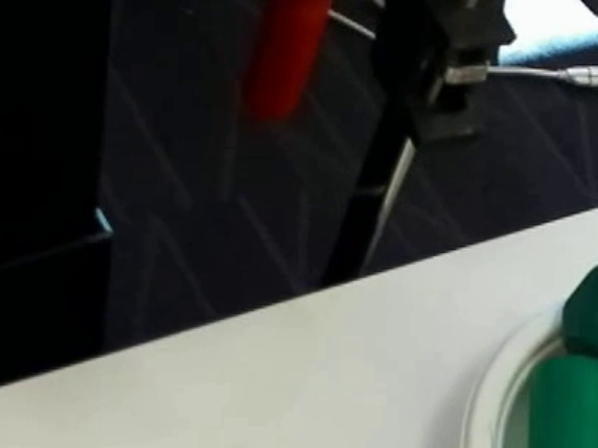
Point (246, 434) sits 314 millimetres from the camera.
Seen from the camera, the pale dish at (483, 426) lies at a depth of 318 millimetres.
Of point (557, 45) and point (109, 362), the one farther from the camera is point (557, 45).
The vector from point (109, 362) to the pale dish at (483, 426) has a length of 111 millimetres.
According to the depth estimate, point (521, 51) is 1677 millimetres from the camera.
